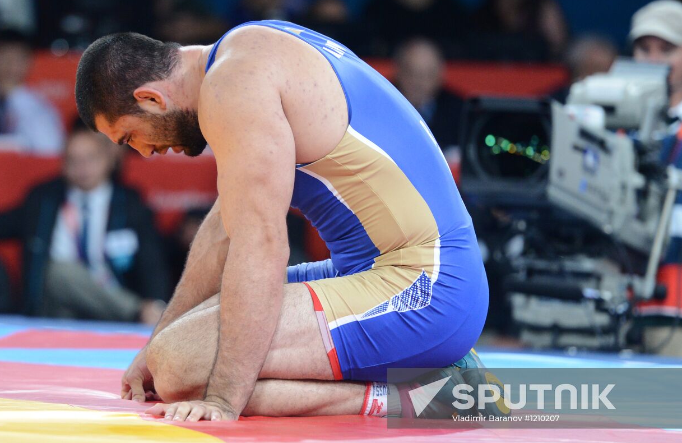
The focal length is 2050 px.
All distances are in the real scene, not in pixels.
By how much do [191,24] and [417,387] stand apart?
901 centimetres

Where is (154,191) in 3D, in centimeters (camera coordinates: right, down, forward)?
(-109, -17, 1196)

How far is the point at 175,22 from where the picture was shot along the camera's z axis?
13992mm

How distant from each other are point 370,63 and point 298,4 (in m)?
3.38

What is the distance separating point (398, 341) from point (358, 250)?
363mm

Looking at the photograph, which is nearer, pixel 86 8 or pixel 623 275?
pixel 623 275

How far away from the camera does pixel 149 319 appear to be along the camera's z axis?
10.9 meters

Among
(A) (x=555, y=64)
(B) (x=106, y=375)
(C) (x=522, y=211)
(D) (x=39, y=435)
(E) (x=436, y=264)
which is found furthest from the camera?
(A) (x=555, y=64)

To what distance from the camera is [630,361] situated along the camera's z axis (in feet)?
26.1

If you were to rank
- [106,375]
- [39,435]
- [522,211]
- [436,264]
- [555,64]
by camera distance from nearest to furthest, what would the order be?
[39,435] < [436,264] < [106,375] < [522,211] < [555,64]

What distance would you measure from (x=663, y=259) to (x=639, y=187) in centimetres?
43

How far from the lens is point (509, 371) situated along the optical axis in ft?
22.2

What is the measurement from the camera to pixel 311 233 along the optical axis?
1184 cm

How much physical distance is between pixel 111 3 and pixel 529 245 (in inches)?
240

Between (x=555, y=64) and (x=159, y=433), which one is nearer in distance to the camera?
(x=159, y=433)

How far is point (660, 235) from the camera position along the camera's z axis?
852 centimetres

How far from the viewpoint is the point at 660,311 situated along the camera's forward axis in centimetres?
890

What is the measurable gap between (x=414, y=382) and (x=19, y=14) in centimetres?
981

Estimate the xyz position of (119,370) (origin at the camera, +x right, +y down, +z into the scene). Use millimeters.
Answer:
(-733, 493, 6790)

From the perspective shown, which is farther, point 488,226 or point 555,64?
point 555,64

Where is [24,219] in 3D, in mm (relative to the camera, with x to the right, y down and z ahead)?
(-1729, -11, 11250)

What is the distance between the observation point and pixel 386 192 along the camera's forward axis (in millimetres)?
5050

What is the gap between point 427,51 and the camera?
12.4 m
